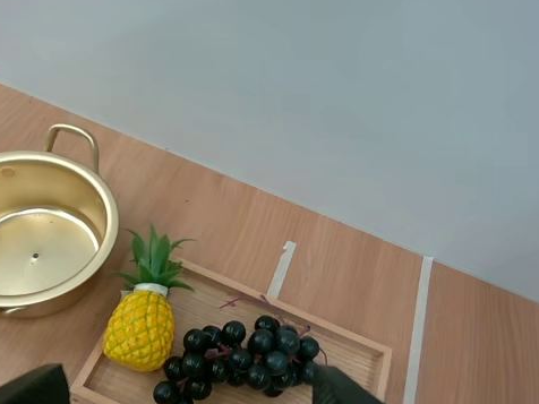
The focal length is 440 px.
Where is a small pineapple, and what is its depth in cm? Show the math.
Location: (140, 327)
Opposite edges: (127, 366), (167, 238)
Size in pixels = sqrt((167 - 127)^2 + (366 - 238)^2) = 134 px
True size ≈ 11.4 cm
Depth = focal length * true size / size in pixels = 440 * 11.4 / 134 = 37.4 cm
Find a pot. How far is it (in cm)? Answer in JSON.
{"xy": [15, 230], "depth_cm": 44.9}
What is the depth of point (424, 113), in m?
0.391
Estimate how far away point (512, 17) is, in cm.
31.0
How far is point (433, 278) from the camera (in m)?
0.520
